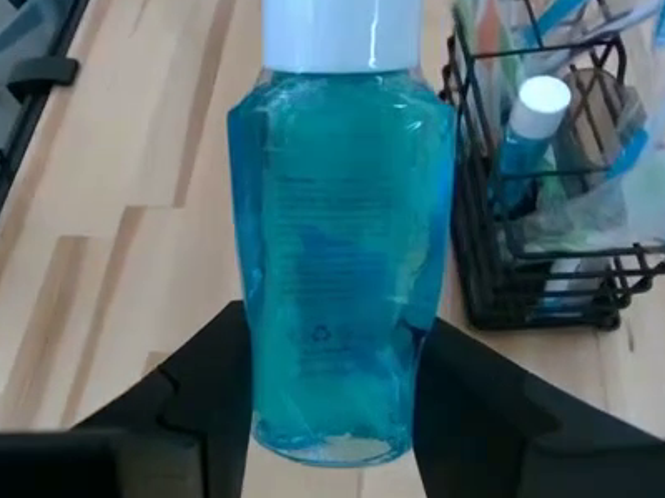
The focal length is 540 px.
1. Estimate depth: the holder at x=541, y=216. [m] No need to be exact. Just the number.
0.23
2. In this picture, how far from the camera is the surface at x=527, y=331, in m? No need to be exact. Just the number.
0.32
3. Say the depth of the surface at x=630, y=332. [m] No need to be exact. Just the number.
0.31
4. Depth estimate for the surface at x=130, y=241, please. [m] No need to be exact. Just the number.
0.36
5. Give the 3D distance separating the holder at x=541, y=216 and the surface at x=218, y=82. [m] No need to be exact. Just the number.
0.28
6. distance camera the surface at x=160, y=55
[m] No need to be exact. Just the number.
0.43
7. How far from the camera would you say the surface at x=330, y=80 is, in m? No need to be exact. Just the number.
0.08
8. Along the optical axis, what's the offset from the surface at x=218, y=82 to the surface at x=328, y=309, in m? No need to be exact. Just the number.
-0.33
